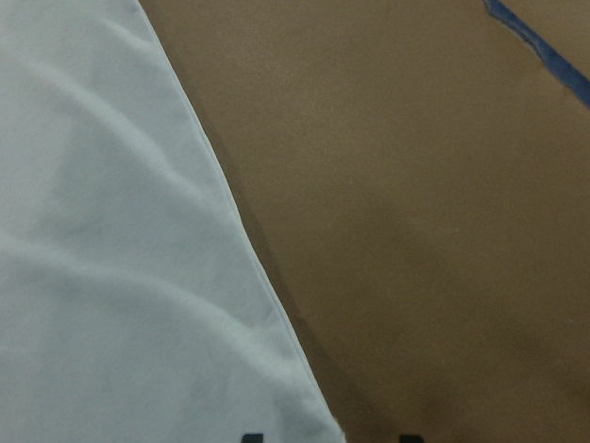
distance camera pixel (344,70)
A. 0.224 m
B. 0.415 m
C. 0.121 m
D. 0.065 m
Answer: A
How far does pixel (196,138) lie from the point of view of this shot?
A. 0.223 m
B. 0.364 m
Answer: A
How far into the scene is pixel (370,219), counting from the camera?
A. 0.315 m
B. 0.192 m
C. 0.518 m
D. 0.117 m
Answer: B
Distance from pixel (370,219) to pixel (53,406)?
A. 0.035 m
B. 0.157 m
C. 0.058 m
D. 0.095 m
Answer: B
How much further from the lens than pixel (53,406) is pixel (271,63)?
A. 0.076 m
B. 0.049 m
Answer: B
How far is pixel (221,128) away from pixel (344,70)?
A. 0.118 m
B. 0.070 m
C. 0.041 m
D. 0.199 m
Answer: B
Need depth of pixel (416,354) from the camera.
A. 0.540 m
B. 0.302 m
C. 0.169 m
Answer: C
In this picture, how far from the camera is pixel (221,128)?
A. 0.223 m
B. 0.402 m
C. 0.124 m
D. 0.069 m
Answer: A
